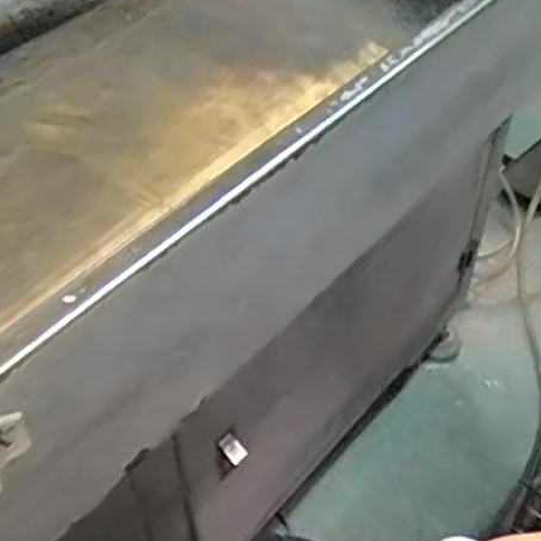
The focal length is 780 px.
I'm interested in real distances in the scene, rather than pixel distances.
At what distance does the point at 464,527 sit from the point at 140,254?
97.3 cm

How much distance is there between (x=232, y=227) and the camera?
404 millimetres

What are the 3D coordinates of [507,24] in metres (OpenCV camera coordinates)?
(0.365, -0.378, 1.170)

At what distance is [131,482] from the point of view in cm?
70.1

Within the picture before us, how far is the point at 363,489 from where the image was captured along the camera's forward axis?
119.6 cm

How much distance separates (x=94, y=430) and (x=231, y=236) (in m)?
0.12

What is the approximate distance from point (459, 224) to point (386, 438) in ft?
1.21

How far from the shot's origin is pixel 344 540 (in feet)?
3.82

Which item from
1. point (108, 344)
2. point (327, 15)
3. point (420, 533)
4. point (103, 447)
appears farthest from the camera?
point (420, 533)

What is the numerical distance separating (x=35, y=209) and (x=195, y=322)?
0.10 metres

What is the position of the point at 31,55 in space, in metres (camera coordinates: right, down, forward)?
(-0.147, -0.133, 0.478)

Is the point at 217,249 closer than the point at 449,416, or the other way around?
the point at 217,249

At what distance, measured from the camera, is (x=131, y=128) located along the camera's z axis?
44.1 centimetres

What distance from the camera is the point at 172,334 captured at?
410 millimetres

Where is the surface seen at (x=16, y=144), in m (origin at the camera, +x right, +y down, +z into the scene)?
(-0.140, -0.069, 0.428)

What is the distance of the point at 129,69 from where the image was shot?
1.544ft

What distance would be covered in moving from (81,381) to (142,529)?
0.42 meters

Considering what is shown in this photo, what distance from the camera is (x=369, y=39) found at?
509mm

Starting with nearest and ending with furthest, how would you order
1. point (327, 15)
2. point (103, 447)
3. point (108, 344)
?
point (108, 344) → point (103, 447) → point (327, 15)

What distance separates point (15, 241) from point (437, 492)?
956 millimetres

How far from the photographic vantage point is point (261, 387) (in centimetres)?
81.4

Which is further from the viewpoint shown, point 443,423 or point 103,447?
point 443,423
